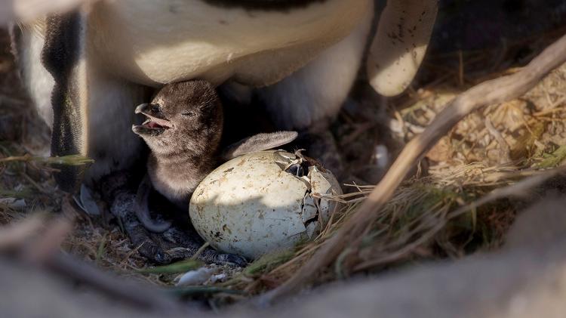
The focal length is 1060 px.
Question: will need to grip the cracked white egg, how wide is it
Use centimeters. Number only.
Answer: 4.4

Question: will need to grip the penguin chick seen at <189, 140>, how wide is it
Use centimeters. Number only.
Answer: 4.3

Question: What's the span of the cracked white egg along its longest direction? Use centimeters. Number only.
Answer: 6.7

